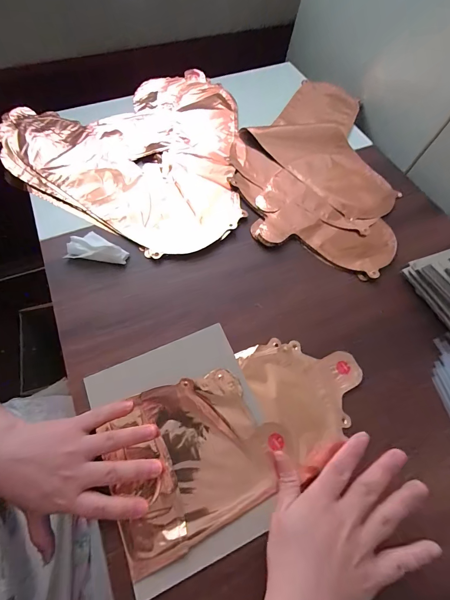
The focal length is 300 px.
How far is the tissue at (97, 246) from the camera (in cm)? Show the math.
Endpoints: (66, 245), (129, 253)
Real size ≈ 8.4 cm
Size in the image = sqrt((129 - 66)^2 + (253 - 245)^2) = 64 px
Depth = focal length * real size / size in the image = 300 * 8.4 / 64 = 39.4 cm
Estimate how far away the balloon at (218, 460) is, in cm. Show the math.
Endpoints: (119, 525), (362, 373)
Real size ≈ 29.5 cm
Size in the image = sqrt((362 - 119)^2 + (525 - 373)^2) = 287 px
Depth = focal length * real size / size in the image = 300 * 29.5 / 287 = 30.8 cm
